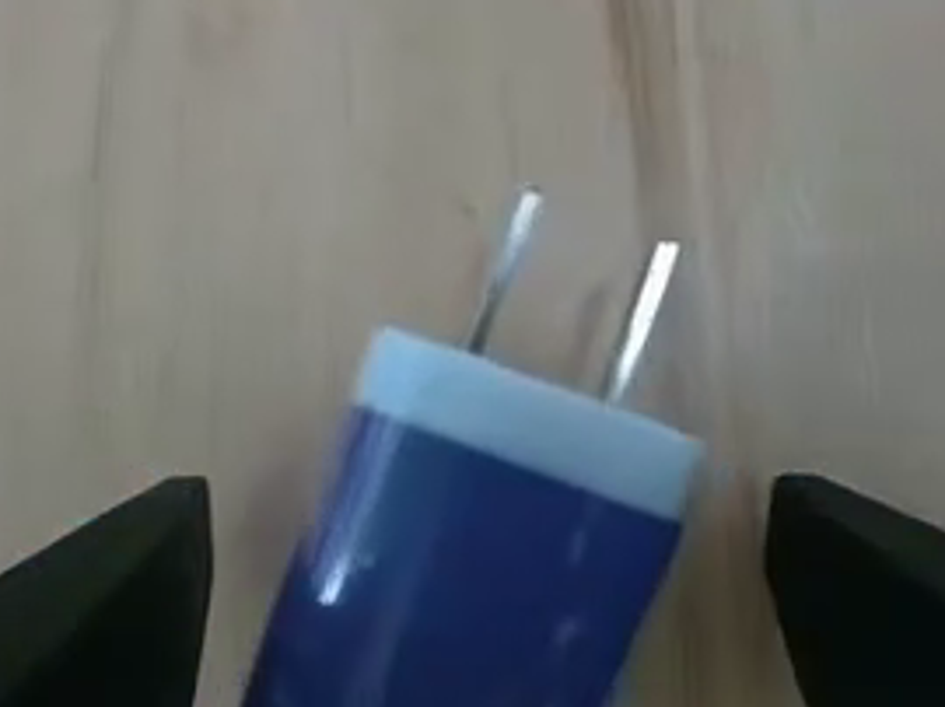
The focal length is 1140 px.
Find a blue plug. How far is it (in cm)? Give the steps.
Position in the image: (470, 579)
Edge pixels: (339, 454), (667, 575)
Span in pixels = √((667 - 339)² + (575 - 454)²) = 350 px
Real span ≈ 2.6 cm
Depth = focal length · real span / span in pixels = 1140 · 2.6 / 350 = 8.5 cm
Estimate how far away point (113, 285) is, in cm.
11.3
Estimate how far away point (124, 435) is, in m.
0.111
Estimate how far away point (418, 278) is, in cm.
11.2
